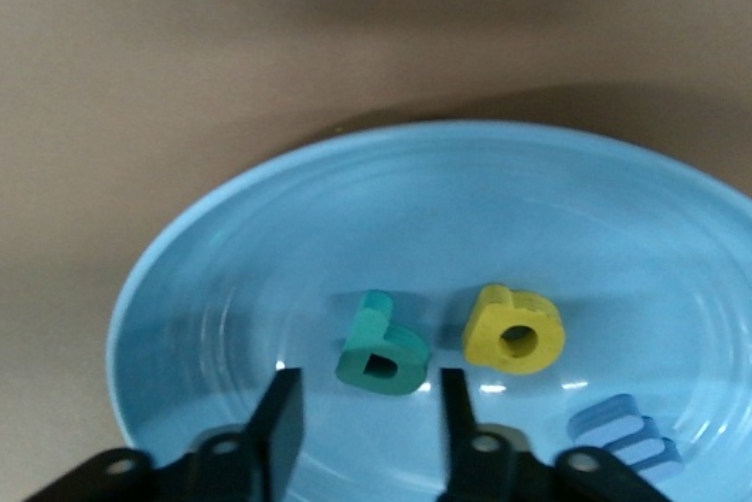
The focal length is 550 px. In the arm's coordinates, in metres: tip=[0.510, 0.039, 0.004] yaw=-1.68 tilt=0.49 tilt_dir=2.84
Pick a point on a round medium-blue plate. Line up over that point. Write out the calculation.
Round medium-blue plate: pixel (230, 254)
Where the gripper would land: (371, 384)
Gap right in the picture ≈ -0.034 m
Gap up in the picture ≈ 0.052 m
Picture right, in the arm's axes = (cos(yaw), sin(yaw)) = (cos(-1.68), sin(-1.68)) = (-0.109, -0.994)
Picture up, in the arm's axes = (-sin(yaw), cos(yaw)) = (0.994, -0.109)
Move = gap right × picture right + gap up × picture up = -0.034 × (-0.109, -0.994) + 0.052 × (0.994, -0.109) = (0.055, 0.028) m
Target = tip + move = (0.510, 0.039) + (0.055, 0.028) = (0.565, 0.067) m
Length of the move = √(0.055² + 0.028²) = 0.062 m
Lined up to begin with (within 0.02 m)? 0.062 ≥ 0.02, so no
